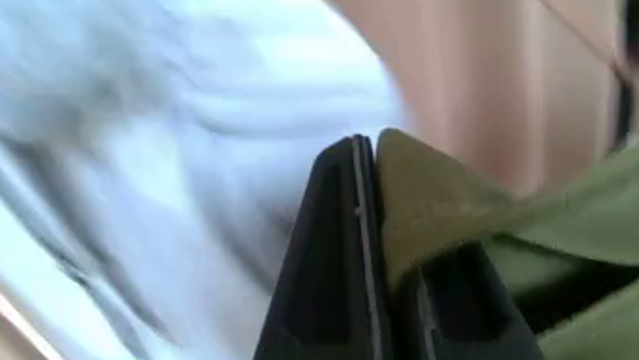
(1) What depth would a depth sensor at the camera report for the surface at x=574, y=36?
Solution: About 761 millimeters.
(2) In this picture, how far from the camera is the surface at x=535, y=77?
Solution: About 773 millimeters.
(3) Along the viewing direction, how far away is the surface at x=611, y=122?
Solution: About 878 millimeters.
